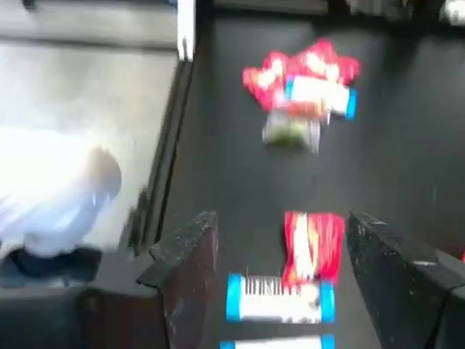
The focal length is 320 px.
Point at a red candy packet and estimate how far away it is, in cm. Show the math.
Location: (313, 229)
Opposite edges: (312, 279), (314, 213)
Size in pixels = √((314 - 312)² + (279 - 213)²) = 66 px
Real size ≈ 6.5 cm
Depth = focal length × real size / size in pixels = 320 × 6.5 / 66 = 31.5 cm
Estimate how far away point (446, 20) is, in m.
0.508
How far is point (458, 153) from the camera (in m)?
0.376
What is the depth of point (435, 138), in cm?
38.6
